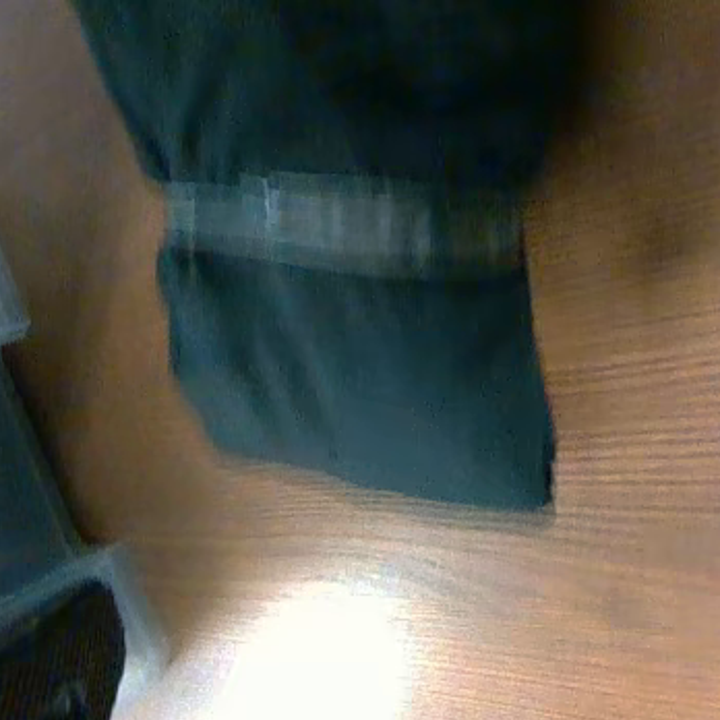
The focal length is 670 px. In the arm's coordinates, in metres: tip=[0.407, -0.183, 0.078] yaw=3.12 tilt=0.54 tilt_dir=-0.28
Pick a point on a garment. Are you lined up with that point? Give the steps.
Garment: pixel (340, 121)
Where the gripper would land: (565, 440)
Offset right in the picture ≈ -0.048 m
Offset up in the picture ≈ 0.070 m
Picture right, in the arm's axes = (cos(yaw), sin(yaw)) = (cos(3.12), sin(3.12)) = (-1.000, 0.022)
Picture up, in the arm's axes = (-sin(yaw), cos(yaw)) = (-0.022, -1.000)
Move = offset right × picture right + offset up × picture up = -0.048 × (-1.000, 0.022) + 0.070 × (-0.022, -1.000) = (0.046, -0.071) m
New position = tip + move = (0.407, -0.183) + (0.046, -0.071) = (0.453, -0.254) m
Distance to move = √(0.046² + (-0.071)²) = 0.085 m
Lined up (within 0.02 m)? 0.085 ≥ 0.02, so no
